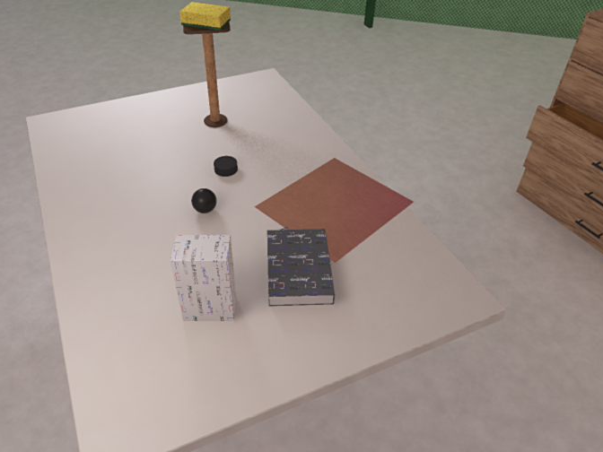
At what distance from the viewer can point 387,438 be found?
1.605 m

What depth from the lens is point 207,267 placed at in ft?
2.824

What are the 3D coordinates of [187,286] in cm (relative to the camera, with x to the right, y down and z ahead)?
(-19.8, 10.6, 89.2)

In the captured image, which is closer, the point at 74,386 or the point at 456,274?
the point at 74,386

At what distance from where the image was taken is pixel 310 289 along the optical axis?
98.8cm

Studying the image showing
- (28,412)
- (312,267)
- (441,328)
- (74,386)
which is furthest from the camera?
(28,412)

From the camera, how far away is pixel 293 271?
3.350 ft

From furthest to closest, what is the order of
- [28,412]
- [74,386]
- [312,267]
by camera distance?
1. [28,412]
2. [312,267]
3. [74,386]

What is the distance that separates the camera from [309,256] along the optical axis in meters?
1.051

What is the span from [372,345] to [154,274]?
1.495ft

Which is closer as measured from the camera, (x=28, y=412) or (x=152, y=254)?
(x=152, y=254)

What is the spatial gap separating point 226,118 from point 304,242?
22.32 inches

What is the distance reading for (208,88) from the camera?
139.5 centimetres

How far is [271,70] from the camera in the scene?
172.2 centimetres

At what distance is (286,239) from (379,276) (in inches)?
8.13

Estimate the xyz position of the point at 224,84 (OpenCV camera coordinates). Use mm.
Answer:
(-246, -452, 1641)

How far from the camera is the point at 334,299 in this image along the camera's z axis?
3.243 feet

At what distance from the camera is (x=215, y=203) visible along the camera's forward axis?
1.167 metres

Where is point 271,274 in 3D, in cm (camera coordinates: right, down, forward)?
(-5.9, 9.6, 101.2)

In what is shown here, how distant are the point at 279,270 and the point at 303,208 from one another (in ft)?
0.755

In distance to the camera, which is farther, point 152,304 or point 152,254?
point 152,254

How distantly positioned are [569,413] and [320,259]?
1174mm

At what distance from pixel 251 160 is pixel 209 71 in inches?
10.49
